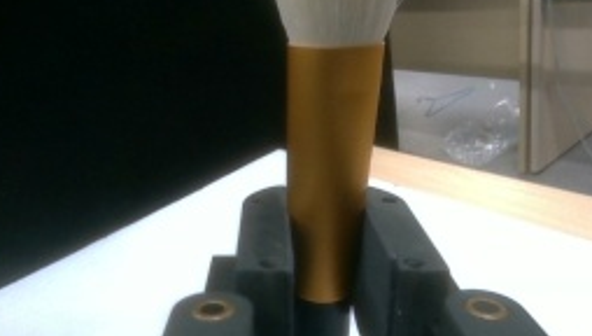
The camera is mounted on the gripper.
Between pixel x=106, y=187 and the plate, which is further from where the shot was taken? plate not found
